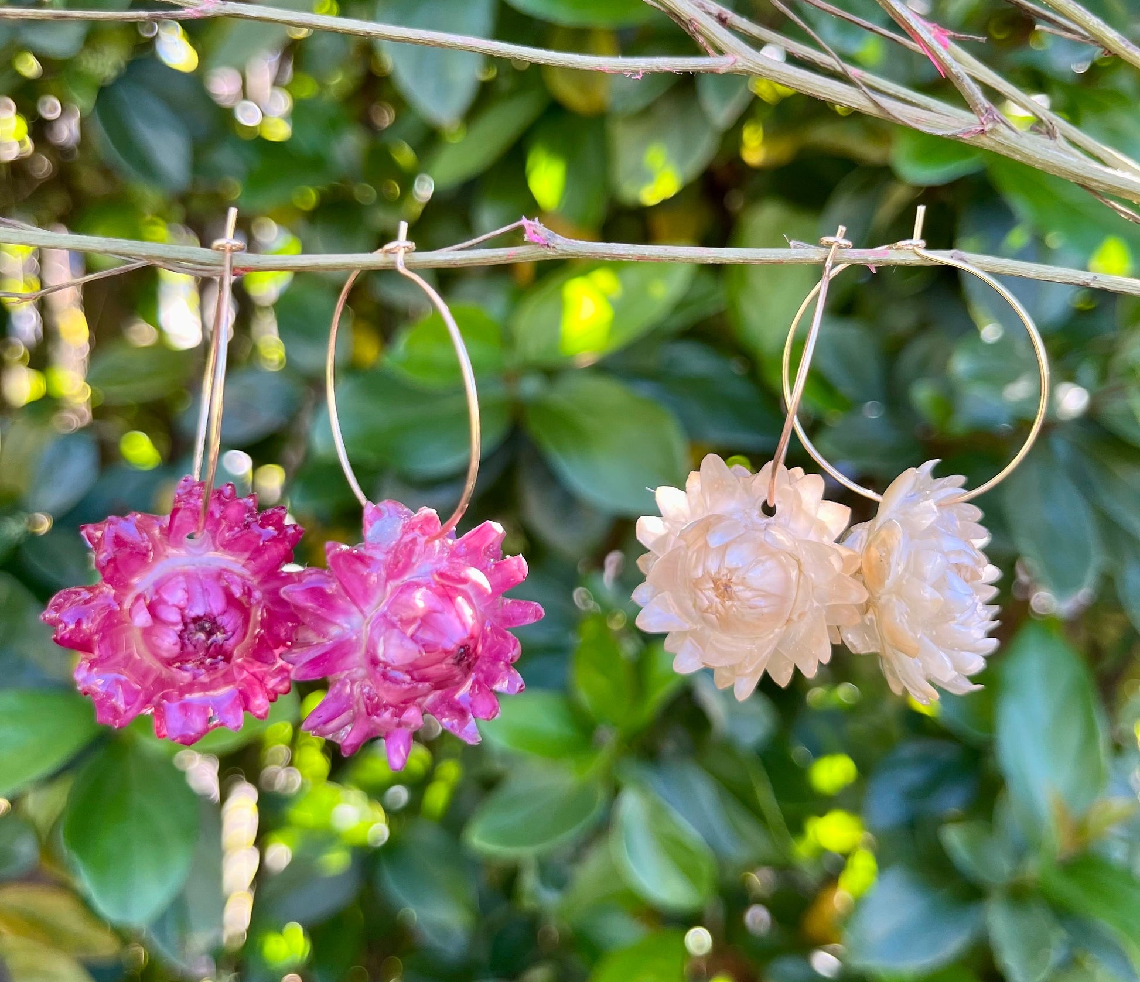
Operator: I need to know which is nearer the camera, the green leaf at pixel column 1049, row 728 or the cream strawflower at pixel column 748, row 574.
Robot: The cream strawflower
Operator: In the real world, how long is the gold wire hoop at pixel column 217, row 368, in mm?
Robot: 36 millimetres
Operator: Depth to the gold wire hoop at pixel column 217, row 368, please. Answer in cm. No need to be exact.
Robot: 17 centimetres
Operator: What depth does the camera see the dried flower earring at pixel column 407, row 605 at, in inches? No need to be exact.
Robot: 6 inches
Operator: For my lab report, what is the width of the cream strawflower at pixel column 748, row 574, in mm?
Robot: 25 millimetres
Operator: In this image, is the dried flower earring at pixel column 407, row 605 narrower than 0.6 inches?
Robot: No
